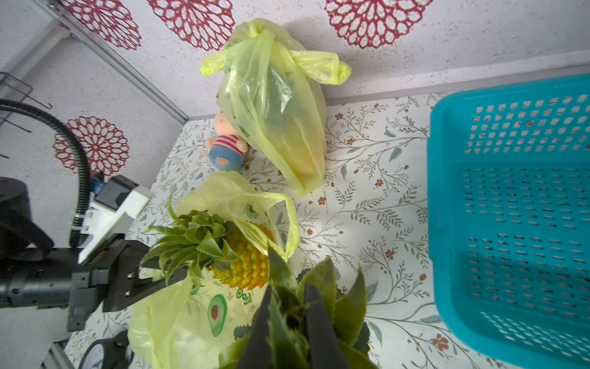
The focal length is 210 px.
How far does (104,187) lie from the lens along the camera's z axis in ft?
0.764

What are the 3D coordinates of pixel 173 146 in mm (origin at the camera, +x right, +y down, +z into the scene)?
(-478, -128, 831)

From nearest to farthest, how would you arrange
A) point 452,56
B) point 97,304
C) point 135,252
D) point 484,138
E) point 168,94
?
point 97,304 → point 135,252 → point 484,138 → point 452,56 → point 168,94

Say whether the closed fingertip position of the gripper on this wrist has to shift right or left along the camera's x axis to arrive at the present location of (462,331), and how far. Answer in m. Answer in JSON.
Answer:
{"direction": "right", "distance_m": 0.144}

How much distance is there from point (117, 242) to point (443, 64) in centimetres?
60.0

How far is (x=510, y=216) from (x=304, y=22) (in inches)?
17.52

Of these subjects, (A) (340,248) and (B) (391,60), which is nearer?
(A) (340,248)

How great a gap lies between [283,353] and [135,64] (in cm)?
85.9

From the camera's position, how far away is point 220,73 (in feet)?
1.919

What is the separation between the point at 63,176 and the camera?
57.3 cm

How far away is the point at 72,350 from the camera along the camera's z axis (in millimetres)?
531

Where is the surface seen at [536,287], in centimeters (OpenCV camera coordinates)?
(28.0, 11.4, 23.6)

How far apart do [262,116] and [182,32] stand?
15.78 inches

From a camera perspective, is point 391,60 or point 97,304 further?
point 391,60

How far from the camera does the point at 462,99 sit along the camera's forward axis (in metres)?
0.262

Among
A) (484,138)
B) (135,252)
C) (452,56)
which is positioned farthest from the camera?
(452,56)

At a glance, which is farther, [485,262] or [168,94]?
[168,94]

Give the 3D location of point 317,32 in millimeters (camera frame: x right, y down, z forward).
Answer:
(51, -277, 413)

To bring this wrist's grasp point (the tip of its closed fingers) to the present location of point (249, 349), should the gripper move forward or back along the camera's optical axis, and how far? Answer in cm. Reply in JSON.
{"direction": "back", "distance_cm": 3.4}

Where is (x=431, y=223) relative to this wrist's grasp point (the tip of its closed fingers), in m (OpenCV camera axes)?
(0.147, -0.008, 0.124)

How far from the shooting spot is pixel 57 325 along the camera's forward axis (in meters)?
0.584

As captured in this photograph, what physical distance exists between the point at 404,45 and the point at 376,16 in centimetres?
7.6

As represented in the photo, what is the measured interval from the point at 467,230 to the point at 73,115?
93.9 cm

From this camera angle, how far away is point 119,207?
23.7 cm

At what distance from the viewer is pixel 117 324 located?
0.503 m

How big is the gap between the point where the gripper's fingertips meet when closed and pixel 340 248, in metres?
0.274

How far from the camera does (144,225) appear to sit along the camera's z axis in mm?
627
